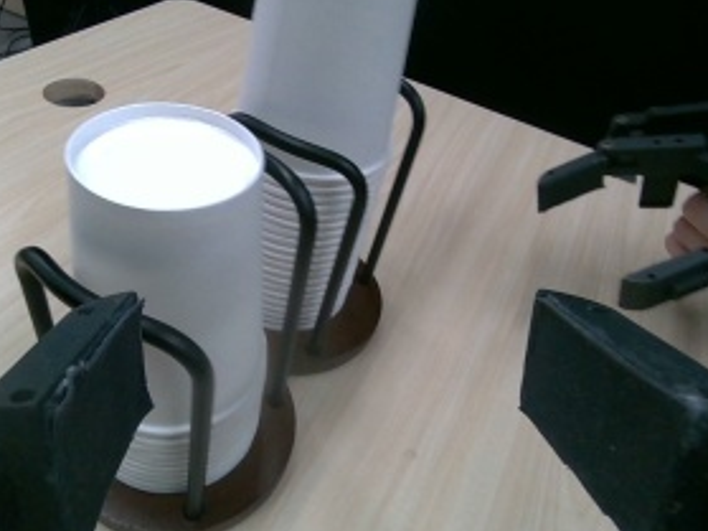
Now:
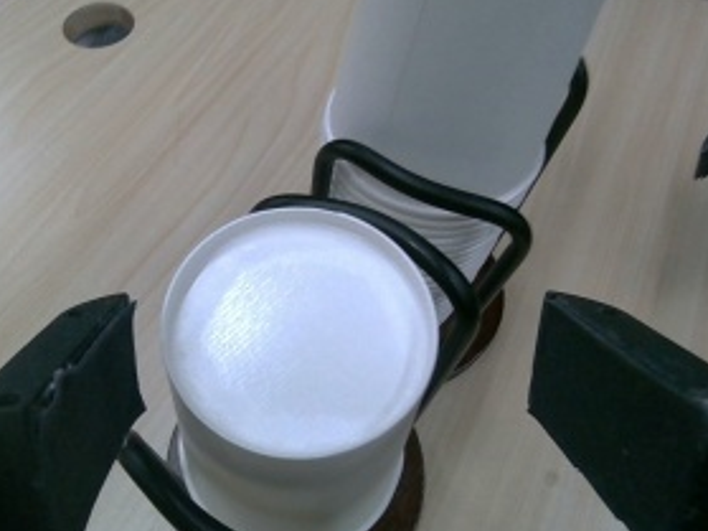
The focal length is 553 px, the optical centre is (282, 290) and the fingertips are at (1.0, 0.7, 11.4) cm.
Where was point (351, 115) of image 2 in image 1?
[249, 99]
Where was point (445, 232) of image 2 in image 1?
[316, 198]
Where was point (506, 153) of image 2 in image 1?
[359, 130]
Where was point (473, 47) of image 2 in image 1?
[326, 34]
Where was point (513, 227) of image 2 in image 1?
[359, 184]
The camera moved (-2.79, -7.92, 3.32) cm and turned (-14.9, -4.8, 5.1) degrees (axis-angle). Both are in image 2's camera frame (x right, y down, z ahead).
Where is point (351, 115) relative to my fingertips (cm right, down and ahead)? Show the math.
Match in image 1: (249, 99)
Lens distortion: small
Without the rotation = (249, 99) rotated by (14.9, 4.8, -5.1) degrees = (268, -79)
Disparity in y = -79 - 115 = -194 px
Pixels from centre = -79 - 290 = -369 px
Depth = (focal length * move down - pixels from centre * move ahead) / disparity = (553 * (-7.92) - (-369) * 3.32) / (-194) = (-4379.76 - (-1225.08)) / (-194) = -3154.68 / (-194) = 16.3 cm
Right of the camera = (x - centre x) * depth / focal length = (351 - 282) * 16.3 / 553 = 2.0 cm
Down from the camera = (y - centre y) * depth / focal length = (115 - 290) * 16.3 / 553 = -5.2 cm
Offset = (right, down, depth) - fingertips = (2.0, -5.2, 16.3) - (1.0, 0.7, 11.4) = (1.0, -5.9, 4.9) cm
If I closed now, would that point be between the fingertips? no
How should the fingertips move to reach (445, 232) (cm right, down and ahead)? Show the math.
Match in image 1: (316, 198)
Lens distortion: small
Without the rotation = (316, 198) rotated by (14.9, 4.8, -5.1) degrees = (352, 33)
Disparity in y = 33 - 232 = -199 px
Pixels from centre = 33 - 290 = -257 px
Depth = (focal length * move down - pixels from centre * move ahead) / disparity = (553 * (-7.92) - (-257) * 3.32) / (-199) = (-4379.76 - (-853.24)) / (-199) = -3526.52 / (-199) = 17.7 cm
Right of the camera = (x - centre x) * depth / focal length = (445 - 282) * 17.7 / 553 = 5.2 cm
Down from the camera = (y - centre y) * depth / focal length = (232 - 290) * 17.7 / 553 = -1.9 cm
Offset = (right, down, depth) - fingertips = (5.2, -1.9, 17.7) - (1.0, 0.7, 11.4) = (4.2, -2.6, 6.3) cm
If I closed now, would that point be between the fingertips? no
